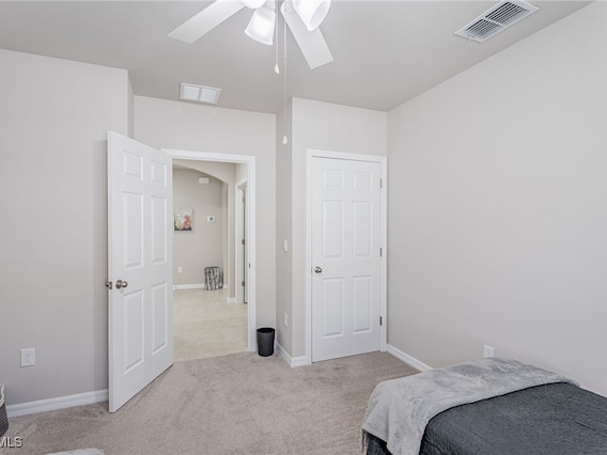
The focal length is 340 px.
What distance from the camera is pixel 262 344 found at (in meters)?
3.50

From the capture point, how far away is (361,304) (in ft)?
11.8

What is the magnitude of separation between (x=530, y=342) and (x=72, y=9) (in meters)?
3.49

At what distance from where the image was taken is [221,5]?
145 cm

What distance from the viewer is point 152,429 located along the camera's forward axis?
221cm

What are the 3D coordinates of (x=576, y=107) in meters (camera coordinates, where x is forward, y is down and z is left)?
(2.05, -0.71, -1.61)

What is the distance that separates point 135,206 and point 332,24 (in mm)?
1953

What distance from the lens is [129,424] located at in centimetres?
226

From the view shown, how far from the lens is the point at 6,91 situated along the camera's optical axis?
7.68 ft

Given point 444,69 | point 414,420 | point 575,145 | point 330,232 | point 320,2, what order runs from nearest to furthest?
point 320,2 → point 414,420 → point 575,145 → point 444,69 → point 330,232

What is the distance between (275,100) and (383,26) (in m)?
1.43

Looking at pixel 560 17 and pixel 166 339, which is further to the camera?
pixel 166 339

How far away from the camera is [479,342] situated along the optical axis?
2639mm

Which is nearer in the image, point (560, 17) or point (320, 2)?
point (320, 2)

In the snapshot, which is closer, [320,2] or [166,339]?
[320,2]

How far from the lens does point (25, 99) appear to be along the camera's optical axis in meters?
2.39

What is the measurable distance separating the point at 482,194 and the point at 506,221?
0.28 m

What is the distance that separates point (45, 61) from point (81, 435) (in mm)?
2646

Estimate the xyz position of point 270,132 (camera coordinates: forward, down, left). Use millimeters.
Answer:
(3732, -1052, 367)

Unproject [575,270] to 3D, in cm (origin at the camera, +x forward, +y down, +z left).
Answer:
(205, 25, -160)

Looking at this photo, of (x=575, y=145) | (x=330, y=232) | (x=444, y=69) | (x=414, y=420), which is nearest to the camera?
(x=414, y=420)

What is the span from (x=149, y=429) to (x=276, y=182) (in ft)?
8.27

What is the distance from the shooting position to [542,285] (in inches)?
87.4
